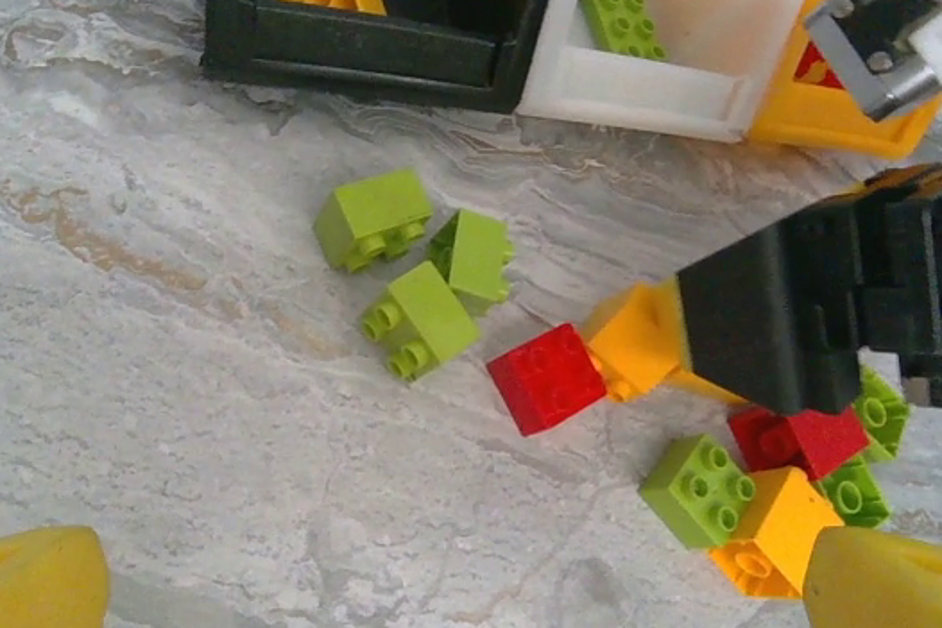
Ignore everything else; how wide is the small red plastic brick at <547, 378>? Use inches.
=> 1.4 in
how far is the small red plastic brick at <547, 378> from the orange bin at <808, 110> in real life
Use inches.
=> 7.8 in
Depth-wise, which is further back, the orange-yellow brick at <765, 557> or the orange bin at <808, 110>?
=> the orange bin
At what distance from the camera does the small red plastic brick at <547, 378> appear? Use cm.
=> 25.7 cm
